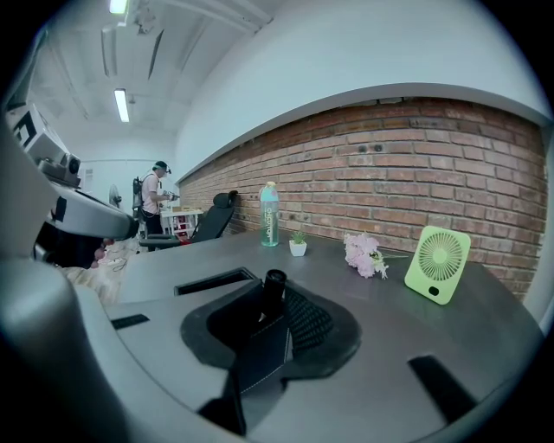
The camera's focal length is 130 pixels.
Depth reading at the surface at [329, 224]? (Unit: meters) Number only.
0.666
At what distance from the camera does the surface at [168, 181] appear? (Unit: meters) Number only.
3.275
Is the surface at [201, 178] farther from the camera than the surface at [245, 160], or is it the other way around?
surface at [201, 178]
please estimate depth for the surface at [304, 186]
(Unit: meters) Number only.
0.744
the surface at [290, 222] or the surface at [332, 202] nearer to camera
surface at [332, 202]
